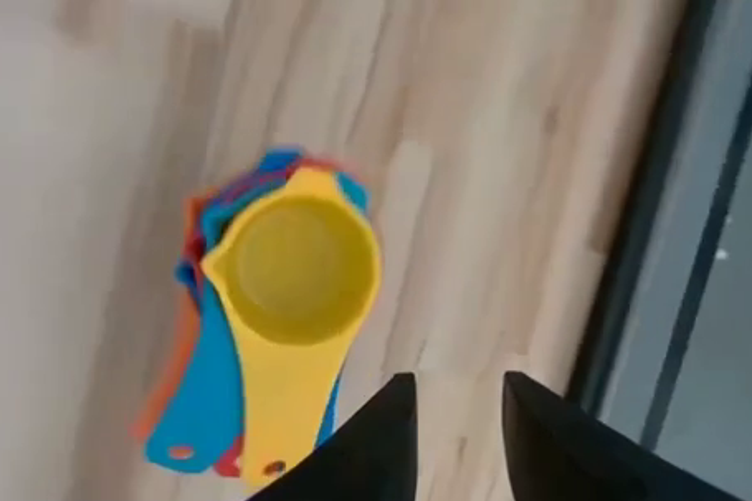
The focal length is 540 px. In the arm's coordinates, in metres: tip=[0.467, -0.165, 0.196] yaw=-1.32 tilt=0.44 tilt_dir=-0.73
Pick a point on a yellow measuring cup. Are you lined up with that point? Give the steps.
Yellow measuring cup: at (291, 267)
Going straight down, the gripper lands at: (326, 311)
Error right in the picture ≈ -0.014 m
Error up in the picture ≈ 0.019 m
Picture right, in the arm's axes = (cos(yaw), sin(yaw)) = (cos(-1.32), sin(-1.32)) = (0.248, -0.969)
Picture up, in the arm's axes = (-sin(yaw), cos(yaw)) = (0.969, 0.248)
Move = error right × picture right + error up × picture up = -0.014 × (0.248, -0.969) + 0.019 × (0.969, 0.248) = (0.015, 0.018) m
New position = tip + move = (0.467, -0.165) + (0.015, 0.018) = (0.482, -0.147) m
Length of the move = √(0.015² + 0.018²) = 0.023 m
Lined up (within 0.02 m)? 0.023 ≥ 0.02, so no
